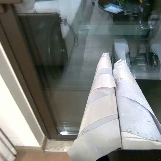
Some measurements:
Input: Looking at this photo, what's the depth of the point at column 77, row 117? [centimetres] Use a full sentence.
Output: The point at column 77, row 117 lies at roughly 111.7 centimetres from the camera.
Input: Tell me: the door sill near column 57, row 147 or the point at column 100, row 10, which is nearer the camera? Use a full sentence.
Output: Of the door sill near column 57, row 147 and the point at column 100, row 10, the shallower in depth is the point at column 100, row 10.
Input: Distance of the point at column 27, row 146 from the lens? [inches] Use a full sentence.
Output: The point at column 27, row 146 is at a depth of 49.2 inches.
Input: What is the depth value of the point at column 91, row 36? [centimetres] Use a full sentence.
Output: Seen from the camera, the point at column 91, row 36 lies at a depth of 67.6 centimetres.
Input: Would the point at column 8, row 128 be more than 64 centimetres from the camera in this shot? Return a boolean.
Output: true
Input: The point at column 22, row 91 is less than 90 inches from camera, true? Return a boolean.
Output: true
